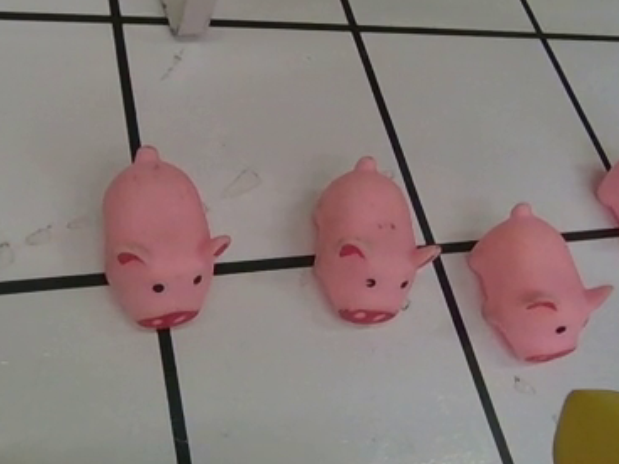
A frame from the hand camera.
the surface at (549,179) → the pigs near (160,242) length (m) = 0.172
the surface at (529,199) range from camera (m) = 0.271
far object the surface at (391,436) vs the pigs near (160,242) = surface at (391,436)
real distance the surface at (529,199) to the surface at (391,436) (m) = 0.115
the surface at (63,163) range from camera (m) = 0.202
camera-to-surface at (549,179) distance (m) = 0.280
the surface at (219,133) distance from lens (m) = 0.230
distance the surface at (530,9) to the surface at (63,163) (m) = 0.238
